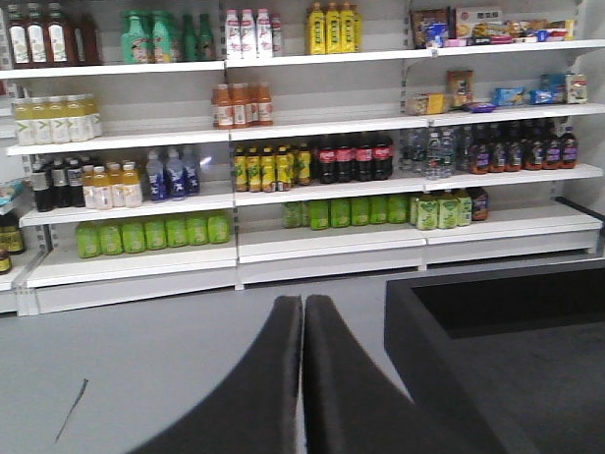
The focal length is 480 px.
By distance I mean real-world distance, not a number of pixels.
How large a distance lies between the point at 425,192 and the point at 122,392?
1597 mm

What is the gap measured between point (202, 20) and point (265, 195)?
0.83 m

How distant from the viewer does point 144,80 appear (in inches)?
86.52

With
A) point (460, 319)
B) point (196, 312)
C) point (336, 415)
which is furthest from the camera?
point (196, 312)

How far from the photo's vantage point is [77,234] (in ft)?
7.28

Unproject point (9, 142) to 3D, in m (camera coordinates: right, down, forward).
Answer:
(-1.331, -0.383, 2.216)

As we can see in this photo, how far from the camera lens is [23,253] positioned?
2.35 m

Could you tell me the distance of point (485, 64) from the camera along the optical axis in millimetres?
2430

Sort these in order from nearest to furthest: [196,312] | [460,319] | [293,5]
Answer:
[460,319], [196,312], [293,5]

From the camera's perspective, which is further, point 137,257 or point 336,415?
point 137,257

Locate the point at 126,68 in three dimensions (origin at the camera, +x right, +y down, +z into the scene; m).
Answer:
(-0.683, -0.616, 1.875)

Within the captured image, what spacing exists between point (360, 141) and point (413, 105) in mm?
305

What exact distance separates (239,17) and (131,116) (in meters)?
0.68

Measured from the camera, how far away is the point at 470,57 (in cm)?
239.8

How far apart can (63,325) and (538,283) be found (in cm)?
190.1

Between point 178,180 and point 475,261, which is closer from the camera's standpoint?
point 178,180

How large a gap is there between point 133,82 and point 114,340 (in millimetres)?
1132

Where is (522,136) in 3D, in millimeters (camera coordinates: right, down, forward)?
(1071, -443, 2367)

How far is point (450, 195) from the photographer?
237.1 centimetres

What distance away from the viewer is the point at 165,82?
7.270 feet

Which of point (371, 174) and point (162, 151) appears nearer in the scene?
point (162, 151)

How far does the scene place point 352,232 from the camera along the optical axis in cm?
240.3

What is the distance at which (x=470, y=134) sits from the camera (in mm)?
2369
